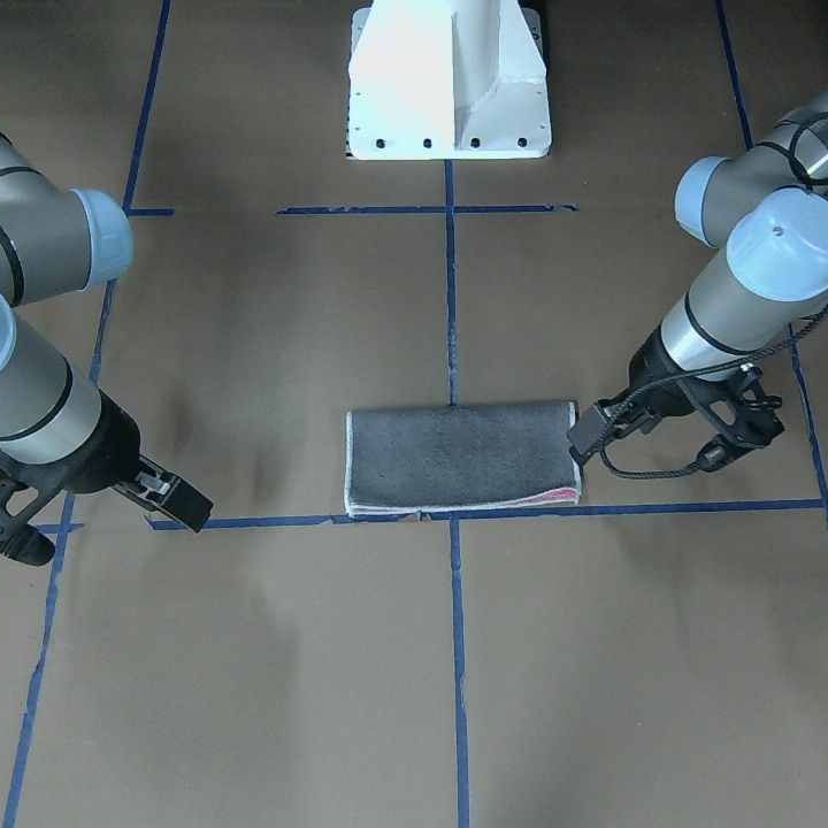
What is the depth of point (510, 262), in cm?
96.6
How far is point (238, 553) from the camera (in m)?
0.810
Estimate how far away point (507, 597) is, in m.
0.805
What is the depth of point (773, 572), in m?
0.820
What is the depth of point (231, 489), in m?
0.839
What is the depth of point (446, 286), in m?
0.955
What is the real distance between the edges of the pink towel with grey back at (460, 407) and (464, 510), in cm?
11.4
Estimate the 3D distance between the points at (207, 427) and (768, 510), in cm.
61.2
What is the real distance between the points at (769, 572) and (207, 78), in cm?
94.7
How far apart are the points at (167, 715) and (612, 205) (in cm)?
76.1
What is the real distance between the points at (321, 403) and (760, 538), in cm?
49.7
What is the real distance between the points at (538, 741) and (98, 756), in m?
0.403
